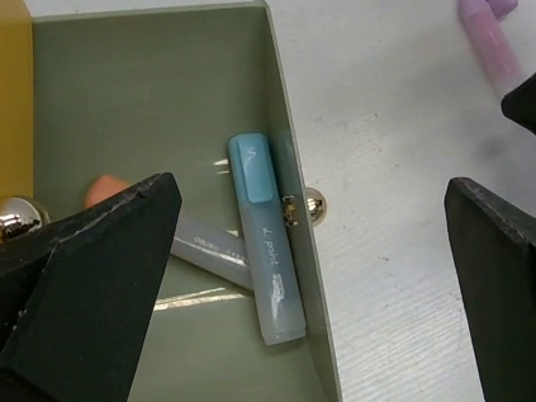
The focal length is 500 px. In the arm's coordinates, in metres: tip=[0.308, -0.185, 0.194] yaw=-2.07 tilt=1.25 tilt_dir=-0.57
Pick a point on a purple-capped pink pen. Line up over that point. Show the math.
Purple-capped pink pen: pixel (487, 38)
Going straight down, the gripper lands at: (266, 245)
Offset right in the image ≈ 0.160 m
Offset up in the image ≈ 0.161 m
Image right, in the arm's axes = (cos(yaw), sin(yaw)) = (cos(-2.07), sin(-2.07)) = (-0.479, -0.878)
Image up, in the arm's axes = (-sin(yaw), cos(yaw)) = (0.878, -0.479)
Move = offset right × image right + offset up × image up = 0.160 × (-0.479, -0.878) + 0.161 × (0.878, -0.479) = (0.065, -0.218) m
Goal = tip + move = (0.308, -0.185) + (0.065, -0.218) = (0.373, -0.403) m
Length of the move = √(0.065² + (-0.218)²) = 0.227 m
Already lined up (within 0.02 m)? 0.227 ≥ 0.02, so no
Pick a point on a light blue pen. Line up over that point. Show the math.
Light blue pen: pixel (279, 304)
Going straight down, the gripper lands at: (266, 245)
Offset right in the image ≈ 0.008 m
Offset up in the image ≈ -0.031 m
Image right, in the arm's axes = (cos(yaw), sin(yaw)) = (cos(-2.07), sin(-2.07)) = (-0.479, -0.878)
Image up, in the arm's axes = (-sin(yaw), cos(yaw)) = (0.878, -0.479)
Move = offset right × image right + offset up × image up = 0.008 × (-0.479, -0.878) + (-0.031) × (0.878, -0.479) = (-0.031, 0.008) m
Goal = tip + move = (0.308, -0.185) + (-0.031, 0.008) = (0.277, -0.177) m
Length of the move = √((-0.031)² + 0.008²) = 0.032 m
Already lined up (within 0.02 m)? 0.032 ≥ 0.02, so no
